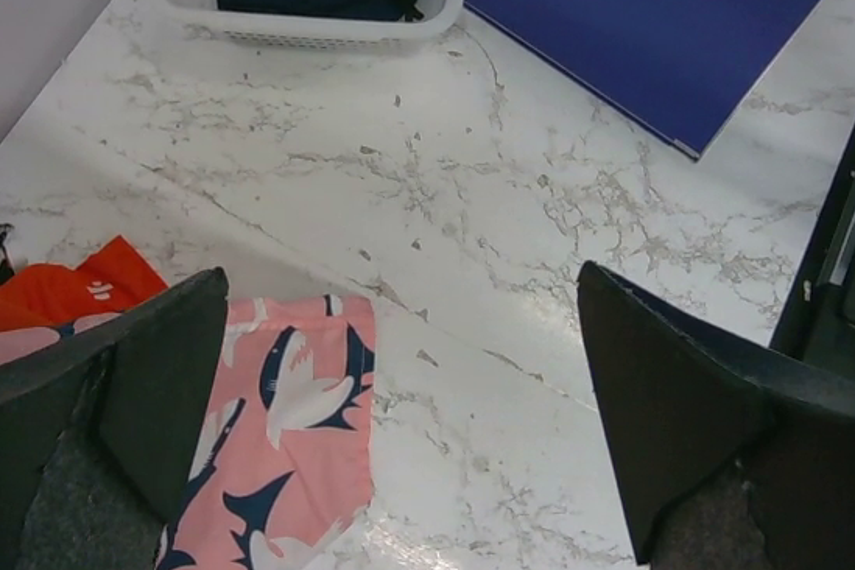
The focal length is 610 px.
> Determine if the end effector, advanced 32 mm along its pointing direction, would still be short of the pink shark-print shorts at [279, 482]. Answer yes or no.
Yes.
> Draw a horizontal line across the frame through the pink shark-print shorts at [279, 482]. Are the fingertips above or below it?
The fingertips appear above the pink shark-print shorts at [279, 482] in the frame.
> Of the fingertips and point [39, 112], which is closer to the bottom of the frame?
The fingertips are nearer the bottom of the frame than point [39, 112].
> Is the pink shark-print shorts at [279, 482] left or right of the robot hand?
I'd say left.
